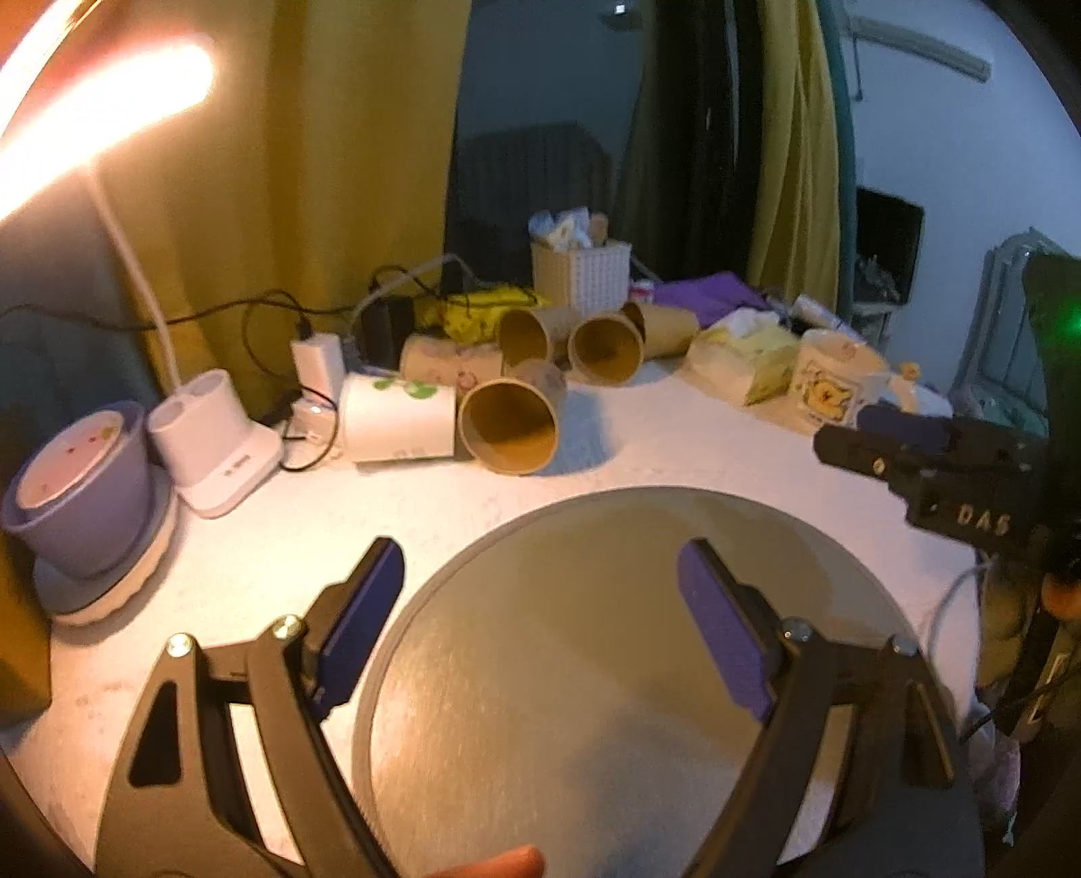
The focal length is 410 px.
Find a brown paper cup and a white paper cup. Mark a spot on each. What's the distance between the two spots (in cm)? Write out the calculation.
Brown paper cup: pixel (508, 419), depth ≈ 31.6 cm
White paper cup: pixel (392, 419), depth ≈ 27.4 cm
Gap across the image ≈ 7.8 cm
Depth gap = 31.6 - 27.4 = 4.2 cm
Distance = √(gap across the image² + depth gap²) = √(7.8² + 4.2²) = 8.9 cm
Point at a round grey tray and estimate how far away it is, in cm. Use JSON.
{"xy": [546, 699], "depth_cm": 15.9}
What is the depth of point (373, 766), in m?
0.12
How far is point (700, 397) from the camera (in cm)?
38.6
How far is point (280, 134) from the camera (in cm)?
22.8
